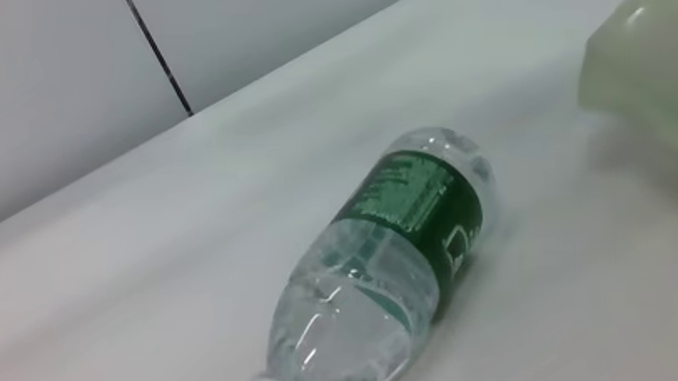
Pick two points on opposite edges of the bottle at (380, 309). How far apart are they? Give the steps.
True size ~ 6.1 cm
Opposite edges: (297, 264), (426, 334)
Size in the image = sqrt((426 - 297)**2 + (334 - 264)**2) = 147 px
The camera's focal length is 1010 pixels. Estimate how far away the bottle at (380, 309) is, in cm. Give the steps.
Depth = focal length * true size / size in the image = 1010 * 6.1 / 147 = 41.9 cm
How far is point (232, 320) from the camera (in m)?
0.520
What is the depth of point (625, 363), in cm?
37.7
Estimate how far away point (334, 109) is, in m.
0.732
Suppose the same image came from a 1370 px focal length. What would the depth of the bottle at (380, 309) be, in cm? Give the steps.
Depth = focal length * true size / size in the image = 1370 * 6.1 / 147 = 56.9 cm
